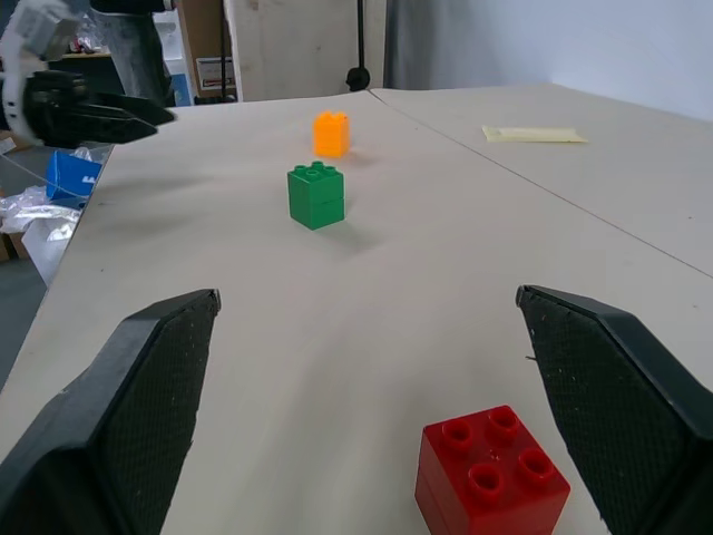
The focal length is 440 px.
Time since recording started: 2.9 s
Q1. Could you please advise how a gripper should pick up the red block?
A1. Close the jaws gently on two opposite flat sides of the block, keeping clear of the studs on top.

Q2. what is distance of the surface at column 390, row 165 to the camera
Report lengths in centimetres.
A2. 46.5

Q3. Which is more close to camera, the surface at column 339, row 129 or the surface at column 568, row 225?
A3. surface at column 568, row 225

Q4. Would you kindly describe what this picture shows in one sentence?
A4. Seen from between two black gripper fingers, a pale tabletop holds red, green and orange toy building blocks and a strip of yellowish tape, with part of another robotic gripper at the upper left.

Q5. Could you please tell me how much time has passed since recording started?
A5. 2.9 seconds

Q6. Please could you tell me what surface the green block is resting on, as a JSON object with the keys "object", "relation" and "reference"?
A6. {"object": "green block", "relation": "on", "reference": "pale tabletop"}

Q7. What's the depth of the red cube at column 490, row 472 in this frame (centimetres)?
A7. 12.2

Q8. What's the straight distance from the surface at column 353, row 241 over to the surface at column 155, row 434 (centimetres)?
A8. 25.8

